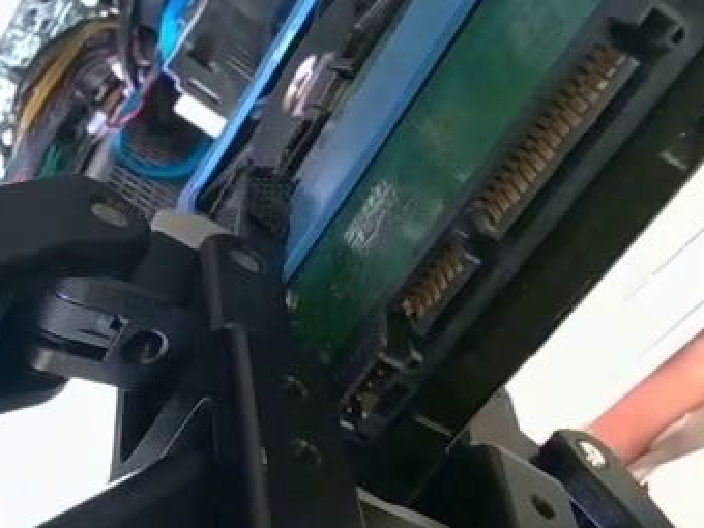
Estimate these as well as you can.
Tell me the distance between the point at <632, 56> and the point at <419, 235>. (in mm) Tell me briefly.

Estimated: 32 millimetres.

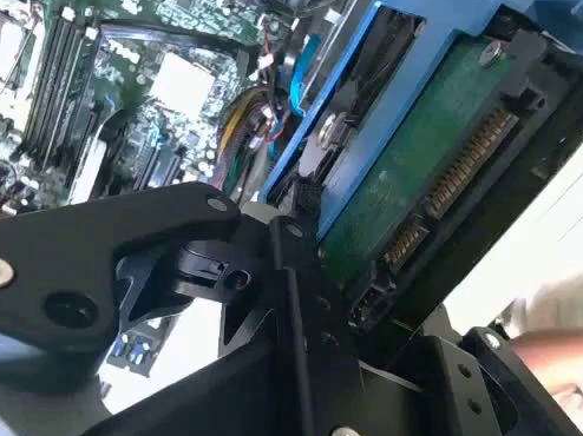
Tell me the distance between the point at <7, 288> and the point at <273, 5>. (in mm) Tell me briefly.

Estimated: 381 millimetres.

